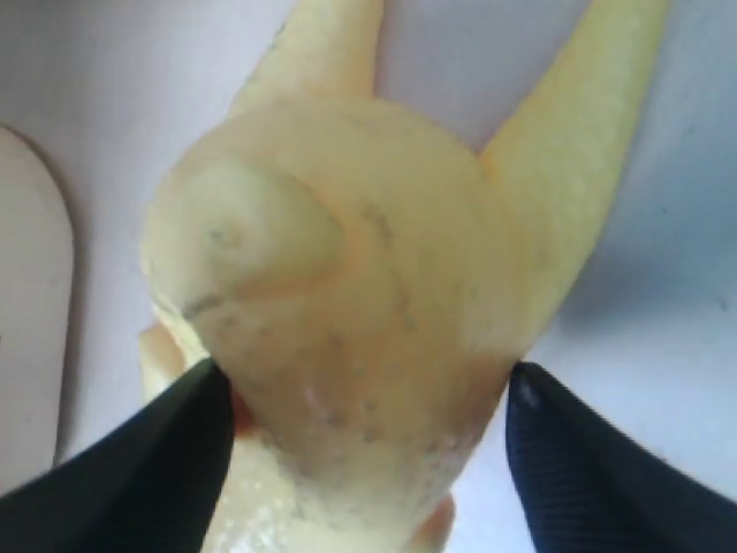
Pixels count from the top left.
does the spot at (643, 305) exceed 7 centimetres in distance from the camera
yes
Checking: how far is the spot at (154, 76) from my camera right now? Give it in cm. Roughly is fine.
Its depth is about 16 centimetres.
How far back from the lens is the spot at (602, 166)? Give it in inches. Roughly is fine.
Looks like 5 inches.
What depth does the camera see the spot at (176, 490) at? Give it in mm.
Close to 89 millimetres.
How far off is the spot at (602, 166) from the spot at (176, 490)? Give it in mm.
101 millimetres
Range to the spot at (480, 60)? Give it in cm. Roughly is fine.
The camera is 13 centimetres from the spot at (480, 60).
